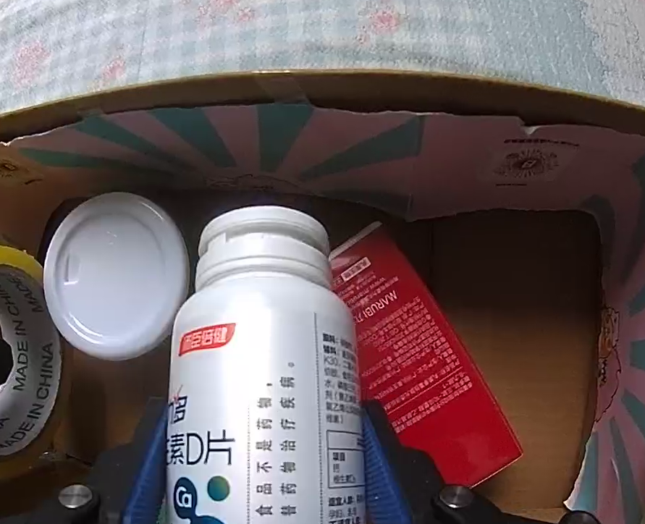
The camera depth at the white-lidded jar at pixel (116, 286) is 16.1 centimeters.
The direct distance between the red carton at pixel (420, 362) and the white supplement bottle at pixel (268, 420) works out to 8.2 centimeters.
From the camera's viewpoint, the closer of the white supplement bottle at pixel (268, 420) and the red carton at pixel (420, 362) is the white supplement bottle.
Comparing the point at (426, 225) with the point at (141, 251), the object at greater depth is the point at (426, 225).
The estimated depth of the point at (489, 184) from the camera is 15.5 centimeters.
